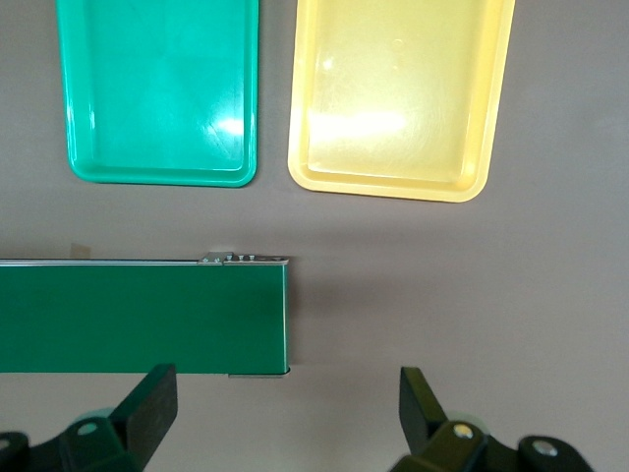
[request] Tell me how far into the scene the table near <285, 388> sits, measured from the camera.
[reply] Around 584 millimeters.
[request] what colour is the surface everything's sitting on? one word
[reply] Grey
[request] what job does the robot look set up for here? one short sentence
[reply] It looks set up for moving items between a conveyor and trays, though no items are in view yet.
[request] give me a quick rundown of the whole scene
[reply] Two empty plastic trays, a green one on the left and a yellow one to its right, are at the top of a plain flat surface. Below the green tray, a dark-green conveyor belt comes in from the left edge. The black gripper fingers show at the bottom, open with nothing between them.
